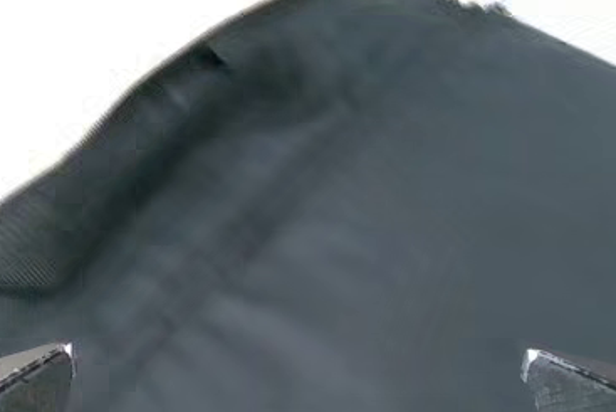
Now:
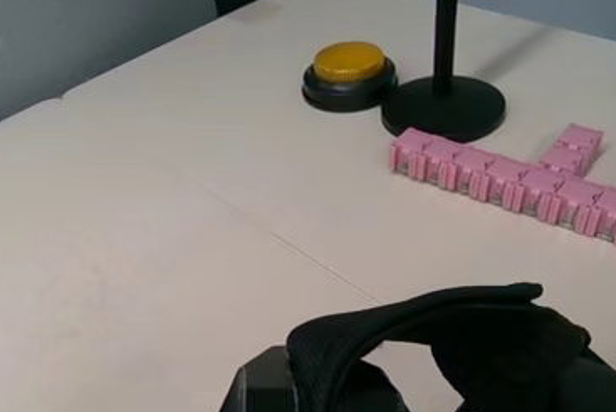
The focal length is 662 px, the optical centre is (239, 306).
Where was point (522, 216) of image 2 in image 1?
out of view
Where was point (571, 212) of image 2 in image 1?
out of view
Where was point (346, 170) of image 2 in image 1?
out of view
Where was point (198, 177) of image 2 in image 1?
out of view
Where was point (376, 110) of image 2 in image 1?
out of view
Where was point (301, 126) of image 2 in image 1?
out of view
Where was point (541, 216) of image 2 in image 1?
out of view
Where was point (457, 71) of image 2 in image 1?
out of view
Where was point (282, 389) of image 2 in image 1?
on the gripper
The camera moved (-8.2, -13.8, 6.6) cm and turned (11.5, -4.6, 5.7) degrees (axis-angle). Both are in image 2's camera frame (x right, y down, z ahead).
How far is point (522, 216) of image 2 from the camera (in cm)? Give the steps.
Match in image 1: out of view, so can't triangulate
Depth by eye ≈ 42.8 cm
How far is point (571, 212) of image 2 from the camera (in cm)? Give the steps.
Match in image 1: out of view, so can't triangulate
Depth by eye ≈ 41.7 cm
